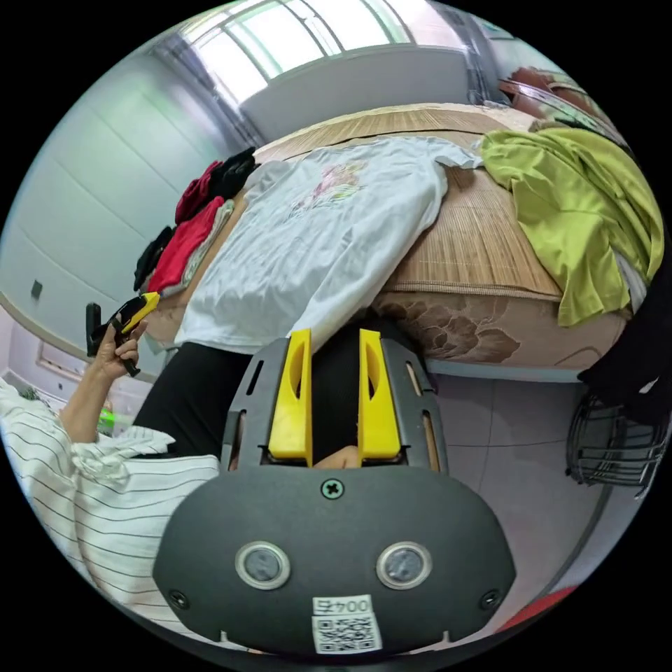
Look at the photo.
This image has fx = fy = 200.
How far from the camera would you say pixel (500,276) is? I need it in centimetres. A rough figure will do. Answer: 23 cm.
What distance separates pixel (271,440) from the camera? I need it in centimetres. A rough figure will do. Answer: Approximately 6 cm.
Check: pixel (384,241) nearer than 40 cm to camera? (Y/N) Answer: Y
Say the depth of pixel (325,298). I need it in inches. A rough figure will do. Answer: Roughly 11 in.
